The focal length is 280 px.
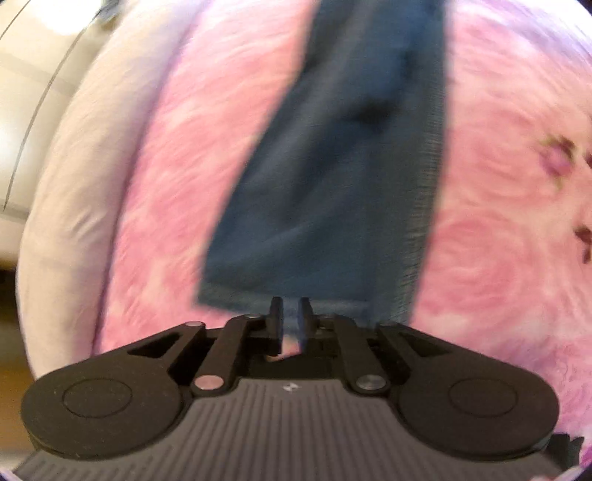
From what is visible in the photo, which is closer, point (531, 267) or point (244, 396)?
point (244, 396)

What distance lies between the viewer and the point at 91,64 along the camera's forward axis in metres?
0.47

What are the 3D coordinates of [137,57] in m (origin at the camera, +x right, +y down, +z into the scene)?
(-0.339, -0.406, 0.412)

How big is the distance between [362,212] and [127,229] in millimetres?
406

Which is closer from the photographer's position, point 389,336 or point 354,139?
point 389,336

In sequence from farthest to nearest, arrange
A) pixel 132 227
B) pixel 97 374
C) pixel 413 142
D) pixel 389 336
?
pixel 132 227
pixel 413 142
pixel 389 336
pixel 97 374

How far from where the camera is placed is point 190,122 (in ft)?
1.27

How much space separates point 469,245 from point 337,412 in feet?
0.59

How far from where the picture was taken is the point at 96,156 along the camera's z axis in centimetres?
39.9

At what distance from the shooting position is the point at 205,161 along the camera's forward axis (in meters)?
0.35

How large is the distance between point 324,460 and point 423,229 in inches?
7.58

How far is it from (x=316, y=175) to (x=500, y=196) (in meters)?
0.16

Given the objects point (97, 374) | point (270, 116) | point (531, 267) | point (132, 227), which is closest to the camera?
point (97, 374)

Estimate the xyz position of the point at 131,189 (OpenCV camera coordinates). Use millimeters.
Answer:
(-306, -108, 442)

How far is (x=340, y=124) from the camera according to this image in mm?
239

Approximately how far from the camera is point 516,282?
6.09 inches

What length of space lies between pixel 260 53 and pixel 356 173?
27.0 cm

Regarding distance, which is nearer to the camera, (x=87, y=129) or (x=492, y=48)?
(x=492, y=48)

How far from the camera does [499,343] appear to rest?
0.493 ft

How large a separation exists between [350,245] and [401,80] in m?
0.17

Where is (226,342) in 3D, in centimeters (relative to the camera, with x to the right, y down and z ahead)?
(-2.2, 3.0, 8.2)

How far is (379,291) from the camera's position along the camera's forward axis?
0.21 meters

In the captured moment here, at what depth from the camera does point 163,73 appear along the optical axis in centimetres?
45.0
